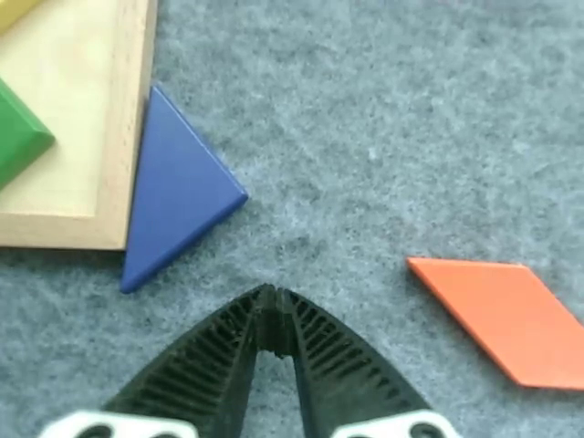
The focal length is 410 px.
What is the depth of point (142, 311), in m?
0.13
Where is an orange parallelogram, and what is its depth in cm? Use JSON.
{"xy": [502, 315], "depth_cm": 12.4}
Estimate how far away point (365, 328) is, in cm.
13.1
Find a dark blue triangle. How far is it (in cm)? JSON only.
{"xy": [174, 187], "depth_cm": 12.7}
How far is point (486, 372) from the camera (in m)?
0.13
